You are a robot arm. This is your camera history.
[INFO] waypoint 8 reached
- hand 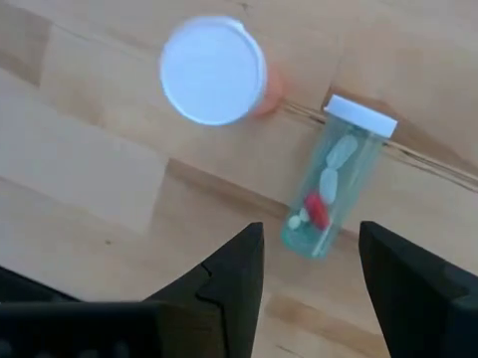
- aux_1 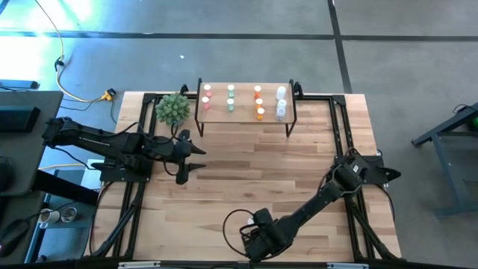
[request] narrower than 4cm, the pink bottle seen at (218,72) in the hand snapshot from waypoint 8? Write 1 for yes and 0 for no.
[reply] 1
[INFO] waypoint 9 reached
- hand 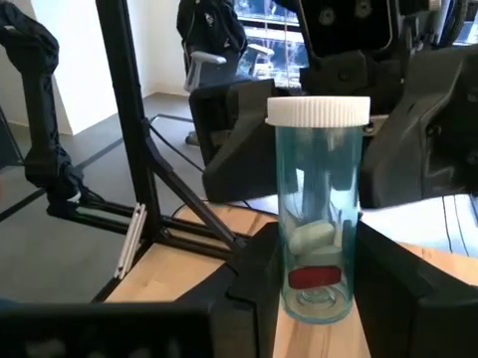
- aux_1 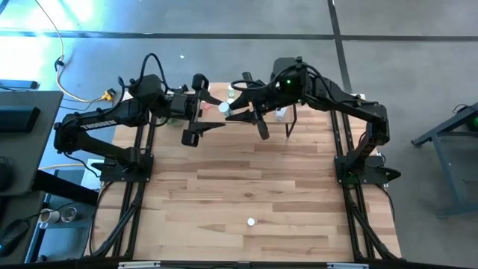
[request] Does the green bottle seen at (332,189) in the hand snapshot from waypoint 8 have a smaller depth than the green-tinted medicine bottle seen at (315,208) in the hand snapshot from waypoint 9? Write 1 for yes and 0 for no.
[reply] 0
